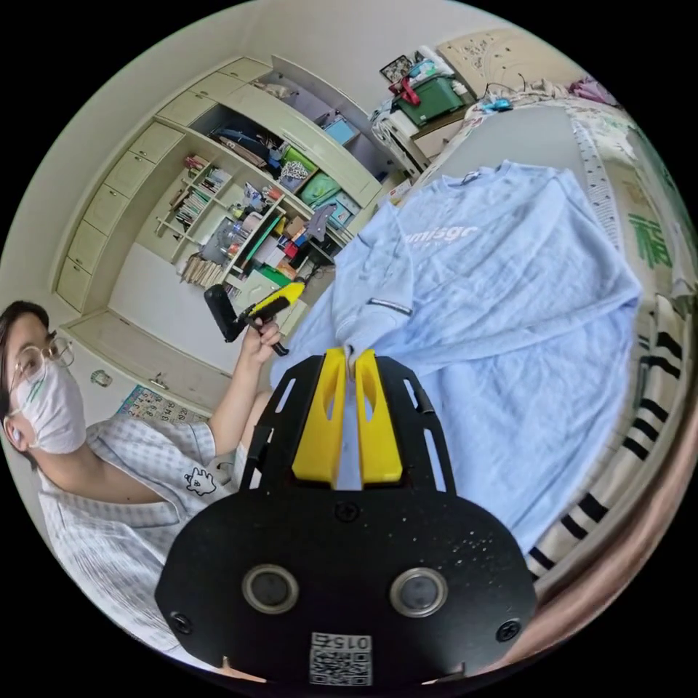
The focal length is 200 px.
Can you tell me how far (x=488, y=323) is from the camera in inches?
7.46

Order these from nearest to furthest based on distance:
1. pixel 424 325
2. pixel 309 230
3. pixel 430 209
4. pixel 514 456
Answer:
1. pixel 514 456
2. pixel 424 325
3. pixel 430 209
4. pixel 309 230

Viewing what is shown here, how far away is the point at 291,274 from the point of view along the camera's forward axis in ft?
7.65

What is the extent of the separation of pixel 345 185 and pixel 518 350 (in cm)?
252.5

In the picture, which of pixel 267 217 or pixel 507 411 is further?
pixel 267 217

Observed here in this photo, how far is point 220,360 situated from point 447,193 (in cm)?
290.9

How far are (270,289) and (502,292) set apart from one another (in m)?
2.21

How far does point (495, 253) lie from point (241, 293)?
2265 mm

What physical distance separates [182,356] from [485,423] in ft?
9.61

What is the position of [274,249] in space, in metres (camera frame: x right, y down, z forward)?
(-0.839, -1.222, 2.151)

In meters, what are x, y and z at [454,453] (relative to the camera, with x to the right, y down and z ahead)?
(0.102, 0.094, 0.162)

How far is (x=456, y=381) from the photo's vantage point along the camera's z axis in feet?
0.64

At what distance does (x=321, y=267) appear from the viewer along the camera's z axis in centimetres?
244.1

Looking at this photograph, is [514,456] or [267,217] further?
[267,217]

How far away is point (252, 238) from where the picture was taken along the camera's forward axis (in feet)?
6.03

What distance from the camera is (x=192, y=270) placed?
1645mm

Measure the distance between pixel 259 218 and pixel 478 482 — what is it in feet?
8.08

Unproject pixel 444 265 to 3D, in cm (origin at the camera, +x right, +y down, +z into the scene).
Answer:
(15.2, -13.4, 27.6)

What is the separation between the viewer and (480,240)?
0.788 ft

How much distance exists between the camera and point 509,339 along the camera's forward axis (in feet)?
0.54

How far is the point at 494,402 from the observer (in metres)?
0.16

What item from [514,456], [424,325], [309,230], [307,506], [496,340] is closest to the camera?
[307,506]

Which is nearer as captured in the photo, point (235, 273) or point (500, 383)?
point (500, 383)
